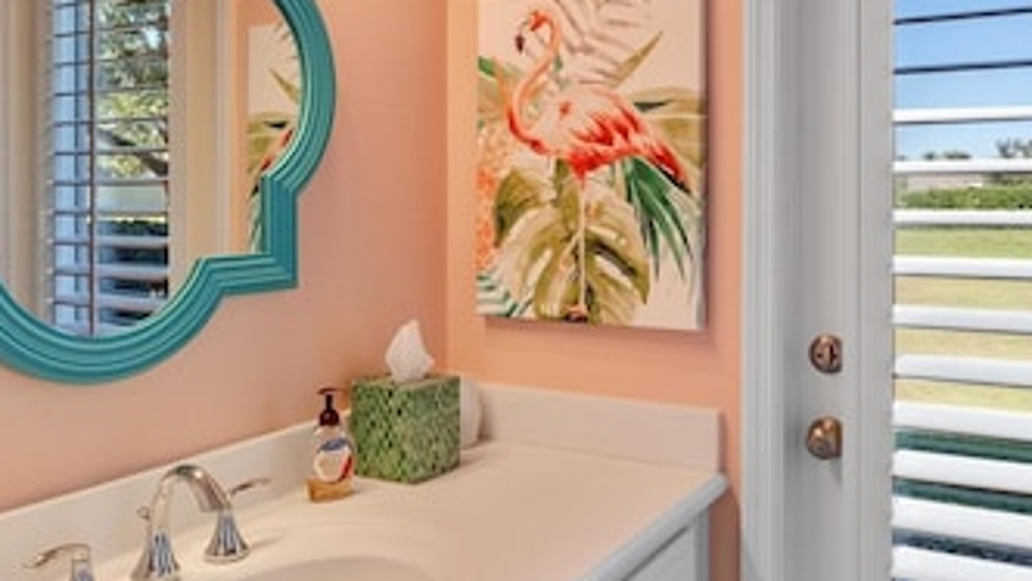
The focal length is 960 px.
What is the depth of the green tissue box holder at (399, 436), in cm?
142.0
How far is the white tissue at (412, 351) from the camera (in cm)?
145.8
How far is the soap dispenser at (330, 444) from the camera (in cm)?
135.0
